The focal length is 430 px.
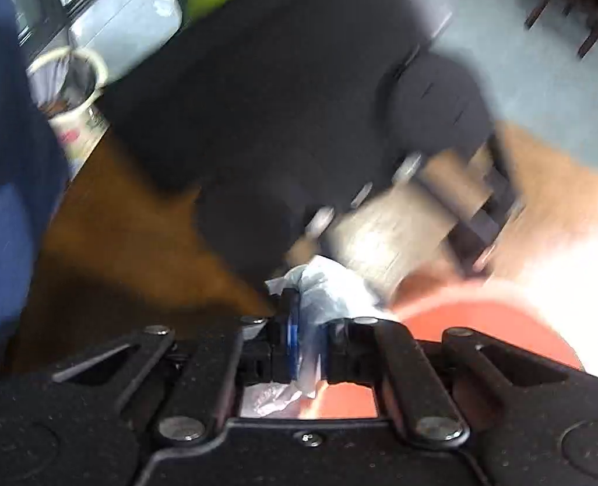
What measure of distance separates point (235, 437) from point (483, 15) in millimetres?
2142

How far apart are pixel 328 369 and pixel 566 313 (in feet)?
1.185

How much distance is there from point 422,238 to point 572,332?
0.595ft

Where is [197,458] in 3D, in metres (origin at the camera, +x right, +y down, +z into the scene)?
(-0.014, 0.030, 0.054)

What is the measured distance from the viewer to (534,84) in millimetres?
1591

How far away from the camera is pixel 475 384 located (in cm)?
7.3

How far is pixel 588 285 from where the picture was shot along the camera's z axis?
37.7 centimetres

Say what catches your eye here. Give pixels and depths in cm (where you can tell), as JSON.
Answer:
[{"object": "trash bin", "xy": [76, 105]}, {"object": "white cloth", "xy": [333, 286], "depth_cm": 12.4}, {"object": "orange bowl", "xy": [484, 327]}]

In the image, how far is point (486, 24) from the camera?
1.675m

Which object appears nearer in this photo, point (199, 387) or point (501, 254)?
point (199, 387)

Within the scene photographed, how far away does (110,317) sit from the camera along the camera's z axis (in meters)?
0.280

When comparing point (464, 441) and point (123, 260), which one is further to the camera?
point (123, 260)

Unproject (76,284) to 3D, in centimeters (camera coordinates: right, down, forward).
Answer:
(-15.9, 3.2, 28.3)

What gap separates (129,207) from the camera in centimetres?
31.2

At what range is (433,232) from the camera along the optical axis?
364mm

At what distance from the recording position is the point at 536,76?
5.308 feet

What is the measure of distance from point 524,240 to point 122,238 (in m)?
0.354

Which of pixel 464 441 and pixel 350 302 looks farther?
pixel 350 302
